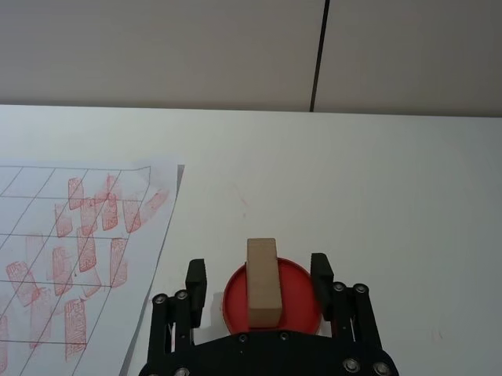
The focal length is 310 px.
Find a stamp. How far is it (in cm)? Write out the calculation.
Pixel: (263, 281)
Opposite edges: (247, 283), (279, 282)
Size in pixels = sqrt((279 - 247)^2 + (283 - 282)^2) = 32 px
Physical size: about 1.7 cm
Distance = focal length * physical size / size in pixels = 310 * 1.7 / 32 = 16.5 cm
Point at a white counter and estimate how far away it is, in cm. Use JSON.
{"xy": [369, 179], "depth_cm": 28.5}
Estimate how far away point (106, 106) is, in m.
0.372
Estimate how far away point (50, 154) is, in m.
0.312
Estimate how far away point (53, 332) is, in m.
0.200
